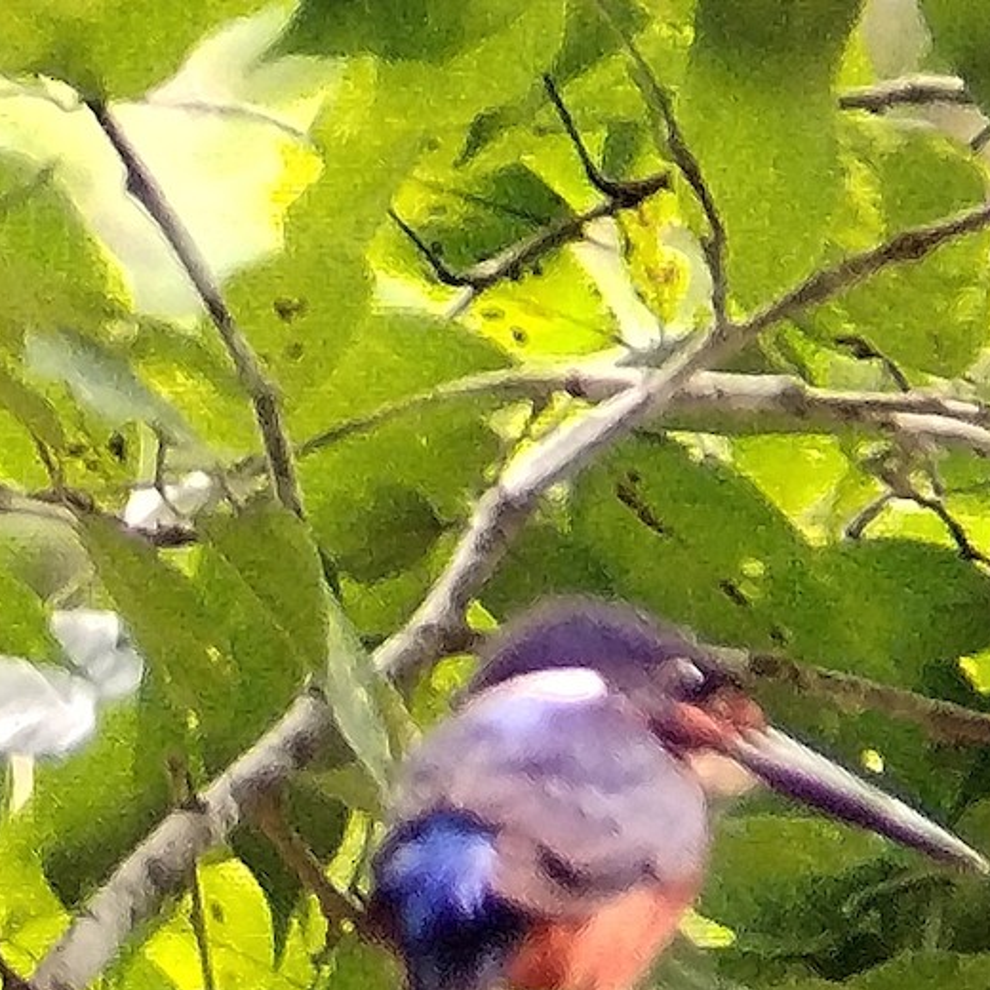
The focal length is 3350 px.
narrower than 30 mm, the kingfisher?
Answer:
no
